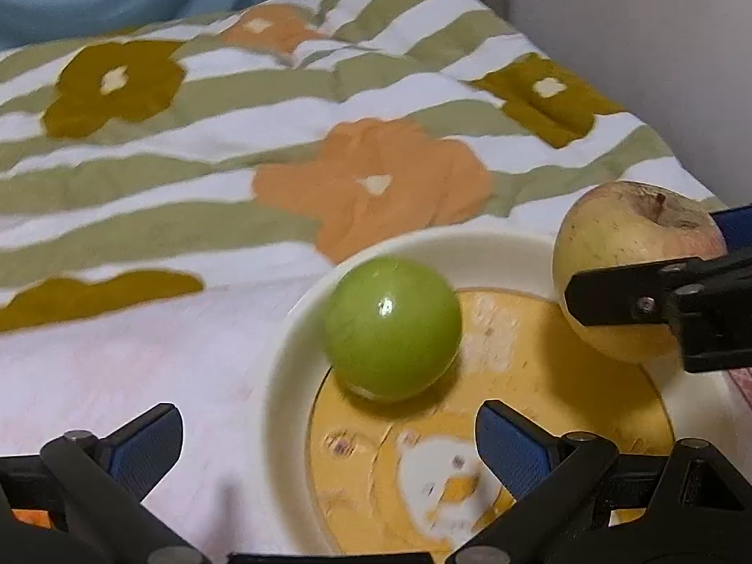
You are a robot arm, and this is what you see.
- To grab the apple from the side while staying clear of the green round fruit near (x=392, y=327), approach from its left or right side, camera's view?
- Right.
- After swapping the apple with the green round fruit near (x=392, y=327), is the green round fruit near (x=392, y=327) on the left or right side of the apple, as seen by the camera?
- Right.
